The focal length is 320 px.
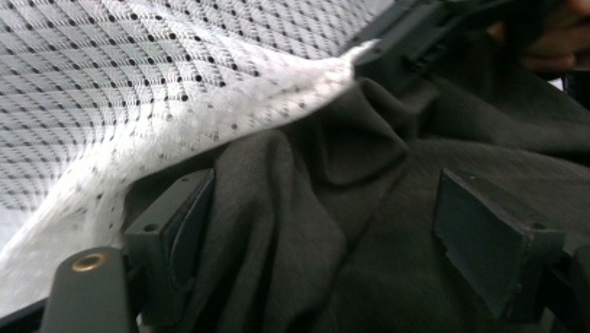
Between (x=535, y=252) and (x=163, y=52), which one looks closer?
(x=535, y=252)

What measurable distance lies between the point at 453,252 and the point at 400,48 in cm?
8.6

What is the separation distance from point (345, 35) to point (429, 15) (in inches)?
1.77

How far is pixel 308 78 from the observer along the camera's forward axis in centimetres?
12.6

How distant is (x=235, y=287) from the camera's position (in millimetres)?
84

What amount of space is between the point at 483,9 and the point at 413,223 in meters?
0.103

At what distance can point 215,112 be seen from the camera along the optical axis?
12.3cm

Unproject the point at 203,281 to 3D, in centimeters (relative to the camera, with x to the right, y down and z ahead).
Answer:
(-2.4, 3.0, 8.3)

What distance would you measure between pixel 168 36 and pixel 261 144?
71 mm

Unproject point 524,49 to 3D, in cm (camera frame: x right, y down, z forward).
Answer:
(12.7, -6.5, 17.3)

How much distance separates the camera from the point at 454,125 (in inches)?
5.95

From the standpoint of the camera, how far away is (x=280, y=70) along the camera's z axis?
4.93 inches

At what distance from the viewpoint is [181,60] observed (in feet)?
0.429

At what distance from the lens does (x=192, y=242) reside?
8.3cm

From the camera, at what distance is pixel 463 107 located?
0.149 metres

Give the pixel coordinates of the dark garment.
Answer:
(338, 270)

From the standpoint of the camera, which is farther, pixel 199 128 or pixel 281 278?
pixel 199 128

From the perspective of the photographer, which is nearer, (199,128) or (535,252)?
(535,252)
